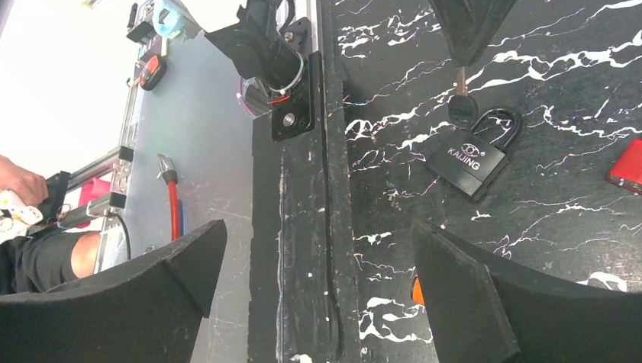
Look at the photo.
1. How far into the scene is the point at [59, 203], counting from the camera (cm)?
The camera is 84.1 centimetres from the point at [59, 203].
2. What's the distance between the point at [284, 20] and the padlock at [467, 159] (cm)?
It comes to 39.8 centimetres.
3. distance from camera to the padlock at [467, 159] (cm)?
The camera is 28.8 centimetres from the padlock at [467, 159].
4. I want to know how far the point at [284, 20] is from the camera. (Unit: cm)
Roughly 54.0 centimetres from the viewpoint.
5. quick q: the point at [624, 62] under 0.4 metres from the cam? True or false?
True.
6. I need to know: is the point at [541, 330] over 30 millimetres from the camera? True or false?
True.
